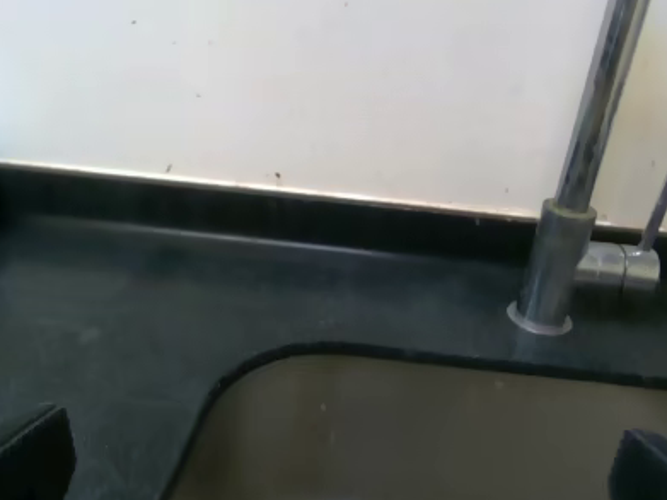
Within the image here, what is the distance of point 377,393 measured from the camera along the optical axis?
34.8cm

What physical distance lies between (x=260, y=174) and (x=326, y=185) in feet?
0.194

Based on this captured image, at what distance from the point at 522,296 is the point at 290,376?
0.594 feet

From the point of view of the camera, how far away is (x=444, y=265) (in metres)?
0.479

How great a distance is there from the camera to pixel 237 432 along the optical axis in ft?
1.032

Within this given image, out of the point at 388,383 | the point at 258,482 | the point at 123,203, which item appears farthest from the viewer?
the point at 123,203

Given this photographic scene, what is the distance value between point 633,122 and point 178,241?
38.9 cm

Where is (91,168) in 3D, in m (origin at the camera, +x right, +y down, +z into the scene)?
(-0.219, -0.074, 0.508)

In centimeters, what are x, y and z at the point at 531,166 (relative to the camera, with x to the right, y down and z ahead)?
(16.5, -6.9, 46.1)

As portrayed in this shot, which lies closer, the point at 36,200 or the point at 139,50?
the point at 139,50

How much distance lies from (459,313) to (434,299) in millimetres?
24

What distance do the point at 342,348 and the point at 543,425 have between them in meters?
0.134

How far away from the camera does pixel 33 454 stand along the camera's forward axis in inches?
3.38

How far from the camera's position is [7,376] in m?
0.337

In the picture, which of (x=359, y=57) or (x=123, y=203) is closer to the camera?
(x=359, y=57)

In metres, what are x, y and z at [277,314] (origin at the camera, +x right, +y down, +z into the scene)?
(-0.040, 0.047, 0.404)

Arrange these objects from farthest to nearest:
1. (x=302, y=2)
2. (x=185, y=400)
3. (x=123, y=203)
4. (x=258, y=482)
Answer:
(x=123, y=203) > (x=302, y=2) > (x=185, y=400) > (x=258, y=482)

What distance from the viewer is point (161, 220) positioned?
1.669ft

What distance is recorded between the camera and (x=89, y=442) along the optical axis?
0.295 metres

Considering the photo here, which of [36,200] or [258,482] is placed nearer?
[258,482]

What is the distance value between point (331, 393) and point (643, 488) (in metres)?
0.267

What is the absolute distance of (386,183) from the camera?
482 millimetres

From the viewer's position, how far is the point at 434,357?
1.216ft
